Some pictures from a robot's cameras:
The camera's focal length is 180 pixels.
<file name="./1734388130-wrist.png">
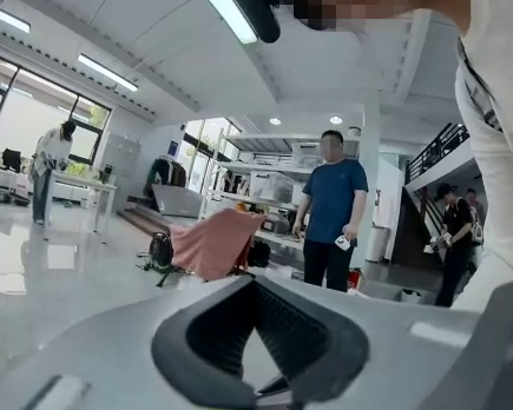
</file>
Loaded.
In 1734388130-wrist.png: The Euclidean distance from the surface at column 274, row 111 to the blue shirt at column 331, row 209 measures 2.20m.
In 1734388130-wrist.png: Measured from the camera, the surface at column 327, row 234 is 1.42m away.
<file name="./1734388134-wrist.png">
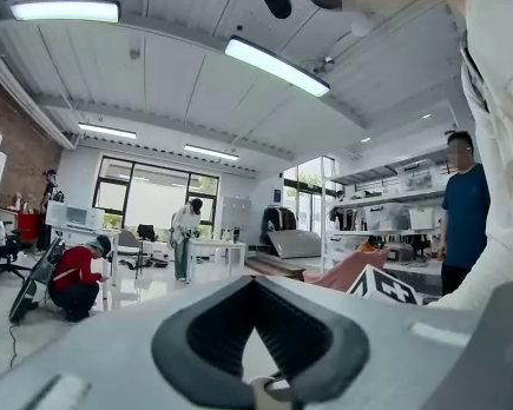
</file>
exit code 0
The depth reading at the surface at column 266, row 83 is 2.01m.
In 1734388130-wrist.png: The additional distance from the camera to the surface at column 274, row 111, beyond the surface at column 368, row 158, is 0.82m.
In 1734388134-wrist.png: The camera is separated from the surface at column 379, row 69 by 1.51m.
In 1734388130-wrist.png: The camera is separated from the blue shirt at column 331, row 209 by 1.39m.
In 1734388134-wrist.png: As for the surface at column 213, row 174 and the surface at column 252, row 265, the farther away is the surface at column 213, row 174.
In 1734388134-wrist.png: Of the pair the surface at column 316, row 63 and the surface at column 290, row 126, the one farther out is the surface at column 290, row 126.
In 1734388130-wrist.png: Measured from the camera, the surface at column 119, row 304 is 1.03m away.
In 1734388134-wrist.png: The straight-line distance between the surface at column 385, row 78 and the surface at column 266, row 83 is 1.55m.
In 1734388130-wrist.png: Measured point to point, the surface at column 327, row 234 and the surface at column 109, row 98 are 5.23m apart.
